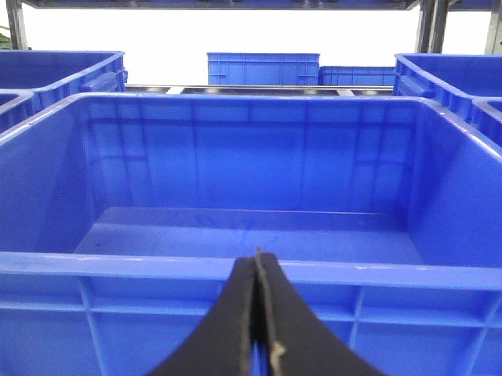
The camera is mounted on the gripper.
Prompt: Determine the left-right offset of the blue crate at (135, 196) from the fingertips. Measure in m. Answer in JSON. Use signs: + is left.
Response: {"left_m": 0.161}

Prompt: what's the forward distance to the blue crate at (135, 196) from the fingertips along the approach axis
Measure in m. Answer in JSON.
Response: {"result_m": 0.389}

